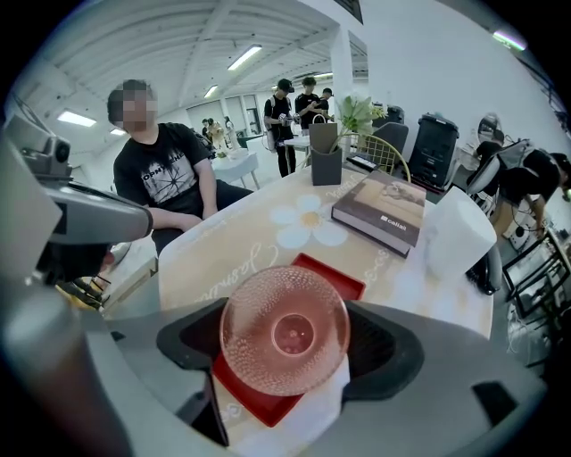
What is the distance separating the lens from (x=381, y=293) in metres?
0.15

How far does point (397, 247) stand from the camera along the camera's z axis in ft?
0.60

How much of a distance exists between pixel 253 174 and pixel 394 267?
201.0 centimetres

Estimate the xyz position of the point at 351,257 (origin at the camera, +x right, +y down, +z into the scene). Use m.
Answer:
(0.107, 0.040, 0.201)

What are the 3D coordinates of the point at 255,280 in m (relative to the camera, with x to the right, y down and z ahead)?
(-0.024, 0.039, 0.104)

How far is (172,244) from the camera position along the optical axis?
287 millimetres

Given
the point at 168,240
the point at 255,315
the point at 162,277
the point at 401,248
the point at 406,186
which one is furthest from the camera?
the point at 168,240

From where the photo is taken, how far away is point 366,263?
189 mm

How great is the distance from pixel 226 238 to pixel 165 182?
1.770ft

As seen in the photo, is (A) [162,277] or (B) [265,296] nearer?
(B) [265,296]

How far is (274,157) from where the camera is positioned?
3298 millimetres

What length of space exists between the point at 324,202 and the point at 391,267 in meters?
0.20

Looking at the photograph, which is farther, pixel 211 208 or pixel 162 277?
pixel 211 208

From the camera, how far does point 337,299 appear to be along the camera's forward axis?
0.09 m

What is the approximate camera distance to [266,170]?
9.118ft

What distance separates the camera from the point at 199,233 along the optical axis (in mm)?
299

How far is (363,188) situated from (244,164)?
1646 millimetres

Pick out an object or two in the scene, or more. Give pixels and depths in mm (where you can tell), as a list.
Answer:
- pink pebbled glass cup (284, 328)
- red tray (332, 273): 177 mm
